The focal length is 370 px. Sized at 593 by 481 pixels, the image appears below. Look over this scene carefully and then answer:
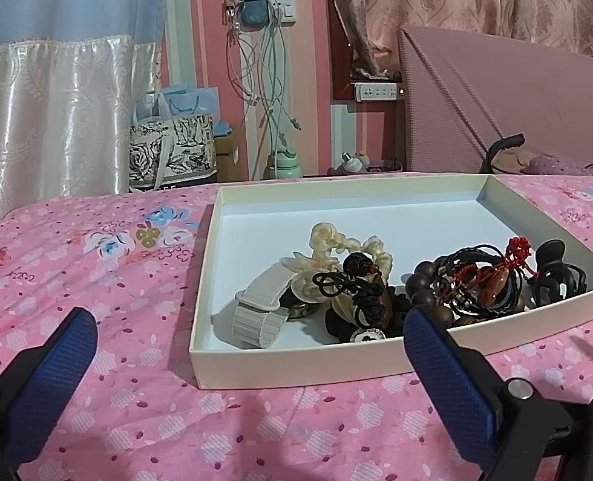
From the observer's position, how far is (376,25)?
42.98 inches

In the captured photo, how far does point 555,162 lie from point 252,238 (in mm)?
1267

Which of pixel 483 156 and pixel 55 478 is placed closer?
pixel 55 478

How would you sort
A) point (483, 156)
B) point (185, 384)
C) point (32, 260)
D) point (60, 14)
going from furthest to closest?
point (483, 156) → point (60, 14) → point (32, 260) → point (185, 384)

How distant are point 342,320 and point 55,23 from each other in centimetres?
58.6

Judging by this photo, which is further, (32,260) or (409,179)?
(409,179)

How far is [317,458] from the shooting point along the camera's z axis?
0.17 metres

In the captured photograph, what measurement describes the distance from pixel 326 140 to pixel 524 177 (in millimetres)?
832

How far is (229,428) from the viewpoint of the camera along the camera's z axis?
183 millimetres

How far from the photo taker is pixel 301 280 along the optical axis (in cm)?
24.9

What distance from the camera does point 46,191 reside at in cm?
53.6

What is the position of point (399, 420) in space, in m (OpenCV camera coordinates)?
(0.060, 0.100, 0.187)

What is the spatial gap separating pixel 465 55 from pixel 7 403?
1415mm

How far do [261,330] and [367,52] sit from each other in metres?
1.16

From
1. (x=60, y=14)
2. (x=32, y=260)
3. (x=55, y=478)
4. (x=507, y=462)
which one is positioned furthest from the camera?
(x=60, y=14)

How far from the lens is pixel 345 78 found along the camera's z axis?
117.8cm

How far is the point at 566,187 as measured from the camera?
0.48 m

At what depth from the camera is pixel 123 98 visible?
0.62 meters

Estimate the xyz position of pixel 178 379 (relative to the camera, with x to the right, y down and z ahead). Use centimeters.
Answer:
(-7.0, 8.7, 21.2)

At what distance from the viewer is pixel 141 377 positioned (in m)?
0.21

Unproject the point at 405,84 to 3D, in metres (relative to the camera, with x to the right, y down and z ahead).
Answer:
(0.373, -0.504, 1.132)

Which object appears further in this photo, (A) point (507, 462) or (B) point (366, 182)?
(B) point (366, 182)
